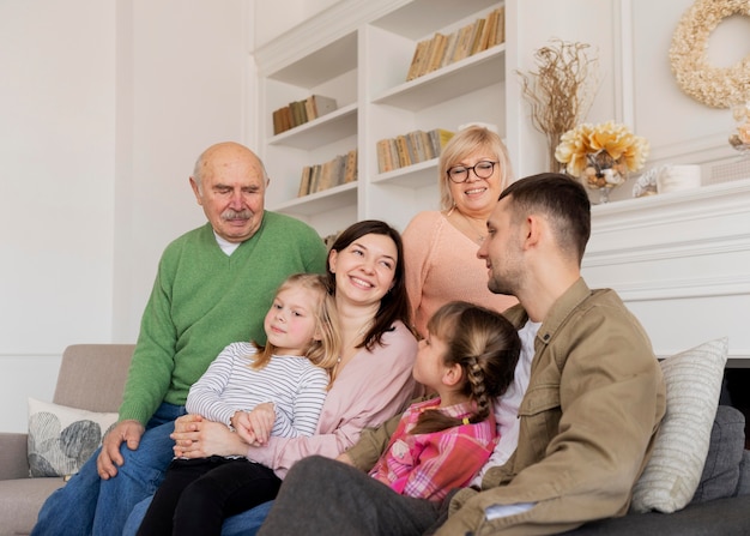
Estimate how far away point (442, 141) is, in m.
4.35
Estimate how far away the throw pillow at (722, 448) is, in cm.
152.6
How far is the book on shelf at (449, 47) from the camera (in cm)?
436.3
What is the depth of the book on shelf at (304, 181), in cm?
536.5
